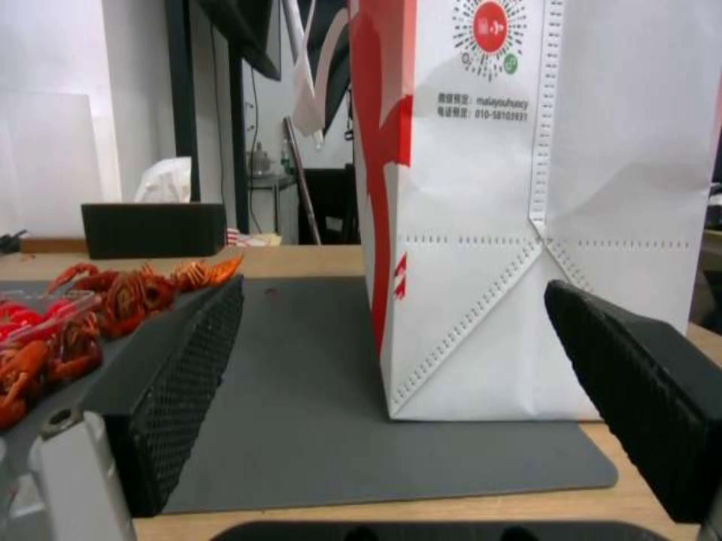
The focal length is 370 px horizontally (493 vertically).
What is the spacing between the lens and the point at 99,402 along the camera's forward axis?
70 millimetres

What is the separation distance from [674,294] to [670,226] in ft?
0.117

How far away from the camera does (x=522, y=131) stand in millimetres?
221

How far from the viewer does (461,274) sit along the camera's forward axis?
23.4 cm

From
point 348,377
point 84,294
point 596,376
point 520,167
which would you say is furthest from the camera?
point 84,294

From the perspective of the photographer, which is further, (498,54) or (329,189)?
(329,189)

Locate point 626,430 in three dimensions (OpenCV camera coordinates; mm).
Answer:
(65, 30, 90)

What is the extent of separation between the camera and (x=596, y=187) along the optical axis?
0.742ft

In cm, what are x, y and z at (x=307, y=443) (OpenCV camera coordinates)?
(-3.5, 8.3, 23.5)

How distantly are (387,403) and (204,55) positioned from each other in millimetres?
1040

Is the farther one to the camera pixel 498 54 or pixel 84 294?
pixel 84 294

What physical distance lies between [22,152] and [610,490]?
0.994 m

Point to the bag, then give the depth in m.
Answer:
[488,226], 0.229 m

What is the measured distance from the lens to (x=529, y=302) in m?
0.238

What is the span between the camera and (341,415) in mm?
262

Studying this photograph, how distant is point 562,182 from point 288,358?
244 mm

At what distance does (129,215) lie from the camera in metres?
0.675

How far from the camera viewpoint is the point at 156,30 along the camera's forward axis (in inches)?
34.99
